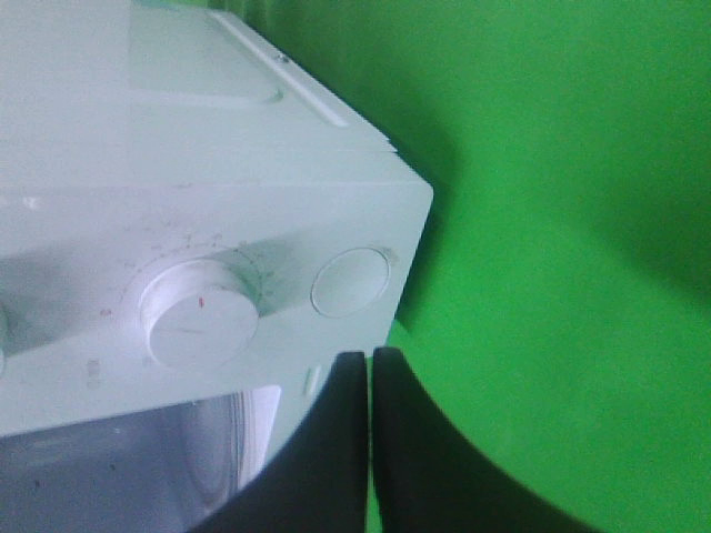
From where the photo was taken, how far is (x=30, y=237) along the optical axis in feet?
0.525

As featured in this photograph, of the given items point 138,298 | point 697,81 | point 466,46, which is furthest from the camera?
point 466,46

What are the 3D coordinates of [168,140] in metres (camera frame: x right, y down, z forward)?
(-0.066, -0.037, 0.195)

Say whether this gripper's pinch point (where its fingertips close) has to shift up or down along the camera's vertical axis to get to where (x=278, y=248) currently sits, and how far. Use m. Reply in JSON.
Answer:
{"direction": "up", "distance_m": 0.030}

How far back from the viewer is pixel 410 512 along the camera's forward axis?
0.069 metres

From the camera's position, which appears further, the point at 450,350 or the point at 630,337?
the point at 450,350

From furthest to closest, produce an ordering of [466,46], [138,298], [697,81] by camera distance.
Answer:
[466,46], [138,298], [697,81]

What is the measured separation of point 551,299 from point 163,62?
20.8cm

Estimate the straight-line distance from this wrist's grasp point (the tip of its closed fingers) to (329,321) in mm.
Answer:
112

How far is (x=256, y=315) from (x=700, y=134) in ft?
0.470

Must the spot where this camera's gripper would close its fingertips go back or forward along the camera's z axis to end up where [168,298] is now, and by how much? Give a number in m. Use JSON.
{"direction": "forward", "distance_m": 0.057}

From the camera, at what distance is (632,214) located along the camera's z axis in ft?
0.546

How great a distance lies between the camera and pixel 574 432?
0.184 metres

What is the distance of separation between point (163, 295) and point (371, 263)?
0.270 ft

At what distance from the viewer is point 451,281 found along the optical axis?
23.7 cm

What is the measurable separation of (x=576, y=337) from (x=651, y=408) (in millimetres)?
30

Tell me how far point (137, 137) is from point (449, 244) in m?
0.129

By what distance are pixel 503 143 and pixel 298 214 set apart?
8.3cm

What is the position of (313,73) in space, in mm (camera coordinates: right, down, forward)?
(-26, -108, 350)

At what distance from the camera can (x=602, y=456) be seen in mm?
175

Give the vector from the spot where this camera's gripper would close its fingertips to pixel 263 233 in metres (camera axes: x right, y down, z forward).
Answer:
(-0.032, -0.035, 0.073)

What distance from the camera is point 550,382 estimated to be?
19.2 centimetres

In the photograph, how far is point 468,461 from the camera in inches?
3.04

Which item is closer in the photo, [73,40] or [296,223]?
[296,223]

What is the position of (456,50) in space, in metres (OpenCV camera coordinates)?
(0.042, -0.082, 0.234)

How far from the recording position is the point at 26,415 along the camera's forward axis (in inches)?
7.67
